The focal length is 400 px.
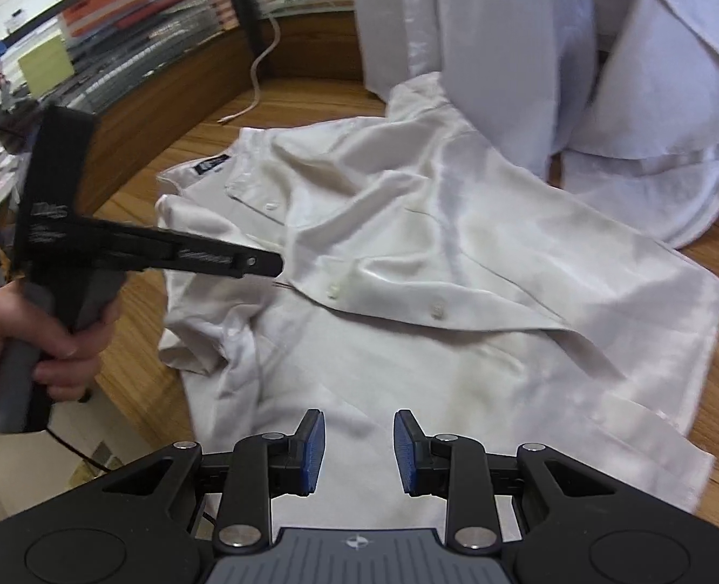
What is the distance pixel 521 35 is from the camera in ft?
1.111

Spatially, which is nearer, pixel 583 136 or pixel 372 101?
pixel 583 136

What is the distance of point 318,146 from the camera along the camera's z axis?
0.508 metres

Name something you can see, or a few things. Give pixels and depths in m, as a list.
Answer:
- hem (639, 435): 0.232 m

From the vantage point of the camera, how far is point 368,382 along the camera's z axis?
0.312 meters

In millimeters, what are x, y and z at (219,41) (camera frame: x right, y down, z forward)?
(-265, -484, 634)

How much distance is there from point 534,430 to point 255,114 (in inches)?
25.23

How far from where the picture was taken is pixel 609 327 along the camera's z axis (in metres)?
0.284

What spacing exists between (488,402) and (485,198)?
0.232m

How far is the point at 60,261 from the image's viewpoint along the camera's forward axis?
15.4 cm

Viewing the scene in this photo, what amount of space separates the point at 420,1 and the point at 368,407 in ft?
1.537

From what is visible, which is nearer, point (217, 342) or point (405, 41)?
point (217, 342)

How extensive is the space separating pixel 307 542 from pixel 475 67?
0.473 metres

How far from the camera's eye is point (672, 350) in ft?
0.920

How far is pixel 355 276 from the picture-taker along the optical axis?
0.346m

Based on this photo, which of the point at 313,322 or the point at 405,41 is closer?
the point at 313,322

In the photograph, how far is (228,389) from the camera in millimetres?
310

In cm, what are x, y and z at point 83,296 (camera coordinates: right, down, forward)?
(-13.6, 0.0, 16.6)
